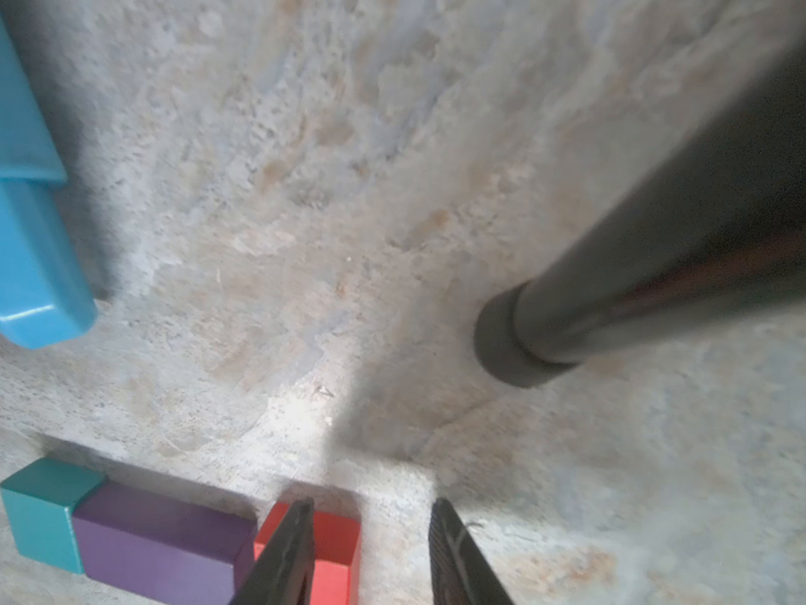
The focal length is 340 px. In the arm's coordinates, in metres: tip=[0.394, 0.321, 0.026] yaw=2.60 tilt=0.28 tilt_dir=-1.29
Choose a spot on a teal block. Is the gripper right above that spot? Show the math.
Teal block: pixel (43, 492)
Spot straight below the gripper: (380, 482)
Gap right in the picture ≈ -0.115 m
Gap up in the picture ≈ -0.013 m
Picture right, in the arm's axes = (cos(yaw), sin(yaw)) = (cos(2.60), sin(2.60)) = (-0.857, 0.516)
Picture up, in the arm's axes = (-sin(yaw), cos(yaw)) = (-0.516, -0.857)
Move = gap right · picture right + gap up · picture up = -0.115 · (-0.857, 0.516) + (-0.013) · (-0.516, -0.857) = (0.105, -0.048) m
Target = tip + move = (0.394, 0.321) + (0.105, -0.048) = (0.499, 0.273) m
Length of the move = √(0.105² + (-0.048)²) = 0.115 m
Lined up (within 0.02 m)? 0.115 ≥ 0.02, so no
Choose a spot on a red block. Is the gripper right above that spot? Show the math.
Red block: pixel (335, 530)
Spot straight below the gripper: (380, 482)
Gap right in the picture ≈ -0.013 m
Gap up in the picture ≈ -0.014 m
Picture right, in the arm's axes = (cos(yaw), sin(yaw)) = (cos(2.60), sin(2.60)) = (-0.857, 0.516)
Picture up, in the arm's axes = (-sin(yaw), cos(yaw)) = (-0.516, -0.857)
Move = gap right · picture right + gap up · picture up = -0.013 · (-0.857, 0.516) + (-0.014) · (-0.516, -0.857) = (0.018, 0.005) m
Target = tip + move = (0.394, 0.321) + (0.018, 0.005) = (0.412, 0.326) m
Length of the move = √(0.018² + 0.005²) = 0.019 m
Lined up (within 0.02 m)? 0.019 < 0.02, so yes
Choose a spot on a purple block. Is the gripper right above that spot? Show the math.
Purple block: pixel (168, 549)
Spot straight below the gripper: (380, 482)
Gap right in the picture ≈ -0.065 m
Gap up in the picture ≈ -0.022 m
Picture right, in the arm's axes = (cos(yaw), sin(yaw)) = (cos(2.60), sin(2.60)) = (-0.857, 0.516)
Picture up, in the arm's axes = (-sin(yaw), cos(yaw)) = (-0.516, -0.857)
Move = gap right · picture right + gap up · picture up = -0.065 · (-0.857, 0.516) + (-0.022) · (-0.516, -0.857) = (0.067, -0.015) m
Target = tip + move = (0.394, 0.321) + (0.067, -0.015) = (0.461, 0.306) m
Length of the move = √(0.067² + (-0.015)²) = 0.069 m
Lined up (within 0.02 m)? 0.069 ≥ 0.02, so no
